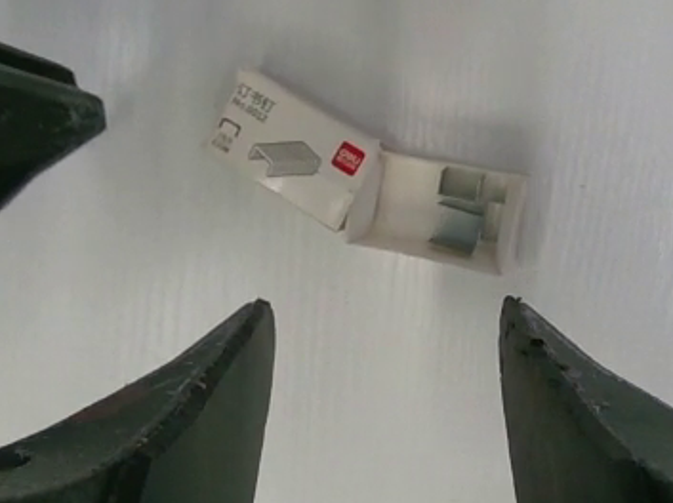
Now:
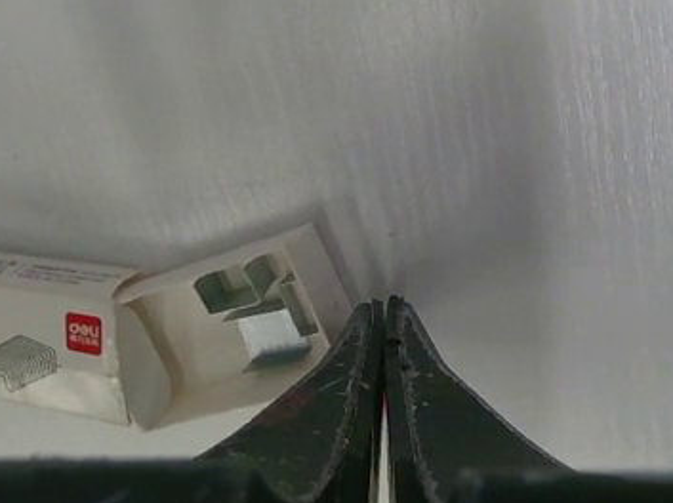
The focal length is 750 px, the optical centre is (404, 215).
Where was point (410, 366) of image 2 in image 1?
on the gripper
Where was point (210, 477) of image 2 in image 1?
on the gripper
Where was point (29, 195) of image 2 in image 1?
[325, 63]
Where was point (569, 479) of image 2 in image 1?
on the gripper
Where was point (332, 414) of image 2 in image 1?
on the gripper
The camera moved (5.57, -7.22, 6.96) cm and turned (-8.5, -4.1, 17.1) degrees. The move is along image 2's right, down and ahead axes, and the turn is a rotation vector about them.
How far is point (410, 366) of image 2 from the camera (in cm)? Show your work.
Match in image 1: it moves with the camera, so can't triangulate
Depth: about 10.6 cm
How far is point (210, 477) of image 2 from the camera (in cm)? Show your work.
Match in image 1: it moves with the camera, so can't triangulate
Depth: about 3.3 cm
